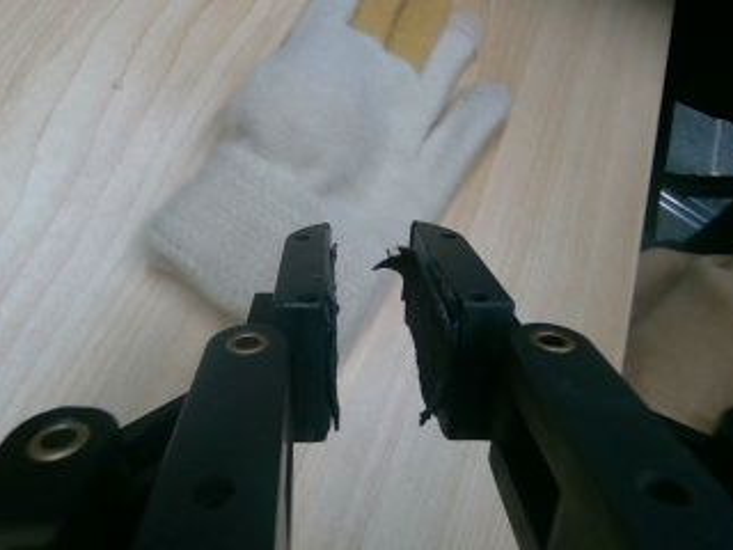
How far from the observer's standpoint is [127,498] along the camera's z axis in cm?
6.4

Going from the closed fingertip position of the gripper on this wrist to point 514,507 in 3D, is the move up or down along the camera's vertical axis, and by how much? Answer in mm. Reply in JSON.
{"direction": "down", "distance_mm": 32}

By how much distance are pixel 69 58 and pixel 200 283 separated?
0.11 metres

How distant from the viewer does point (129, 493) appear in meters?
0.07

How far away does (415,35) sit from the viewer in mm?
229

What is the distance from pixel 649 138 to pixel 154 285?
260 millimetres

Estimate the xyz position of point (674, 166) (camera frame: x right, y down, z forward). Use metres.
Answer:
(0.681, -0.242, 1.140)

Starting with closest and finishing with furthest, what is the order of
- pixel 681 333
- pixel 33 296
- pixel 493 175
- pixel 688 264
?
1. pixel 33 296
2. pixel 493 175
3. pixel 681 333
4. pixel 688 264

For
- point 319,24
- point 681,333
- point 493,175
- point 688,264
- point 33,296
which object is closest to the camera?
point 33,296

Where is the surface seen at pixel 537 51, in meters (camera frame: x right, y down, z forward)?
(0.091, -0.120, 0.271)

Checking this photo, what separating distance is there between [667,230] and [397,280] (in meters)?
1.08

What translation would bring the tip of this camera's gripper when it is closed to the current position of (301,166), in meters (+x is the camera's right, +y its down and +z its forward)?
(-0.026, -0.040, 0.060)

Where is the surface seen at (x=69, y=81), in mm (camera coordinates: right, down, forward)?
(-112, -73, 179)

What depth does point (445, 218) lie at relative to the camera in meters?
0.21

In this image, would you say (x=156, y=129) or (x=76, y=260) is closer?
(x=76, y=260)

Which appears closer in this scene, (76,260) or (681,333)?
(76,260)

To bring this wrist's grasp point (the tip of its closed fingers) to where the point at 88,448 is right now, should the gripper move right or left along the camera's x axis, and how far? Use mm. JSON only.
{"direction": "left", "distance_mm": 37}

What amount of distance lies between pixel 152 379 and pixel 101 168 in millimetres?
78

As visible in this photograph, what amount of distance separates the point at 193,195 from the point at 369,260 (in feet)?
0.22

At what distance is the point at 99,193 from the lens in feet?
0.55

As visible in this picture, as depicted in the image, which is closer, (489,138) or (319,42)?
(319,42)

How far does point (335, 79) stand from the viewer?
184 millimetres

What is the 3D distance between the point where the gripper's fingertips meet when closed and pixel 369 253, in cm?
7.6

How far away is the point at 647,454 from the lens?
0.180 ft

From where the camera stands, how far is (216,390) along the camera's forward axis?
0.220ft

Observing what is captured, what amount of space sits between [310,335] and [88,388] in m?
0.10

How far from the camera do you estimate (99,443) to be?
0.195 ft
